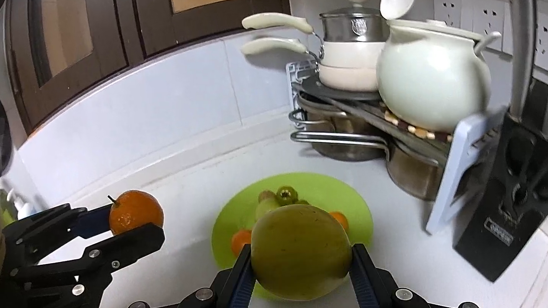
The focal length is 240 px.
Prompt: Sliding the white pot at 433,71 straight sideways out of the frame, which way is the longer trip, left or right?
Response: left

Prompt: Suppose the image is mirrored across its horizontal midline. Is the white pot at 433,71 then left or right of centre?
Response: right

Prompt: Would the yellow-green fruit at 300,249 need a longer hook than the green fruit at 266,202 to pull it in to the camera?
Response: no

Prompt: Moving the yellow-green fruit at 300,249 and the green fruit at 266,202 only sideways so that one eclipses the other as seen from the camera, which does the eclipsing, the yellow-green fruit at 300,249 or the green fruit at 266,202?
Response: the yellow-green fruit

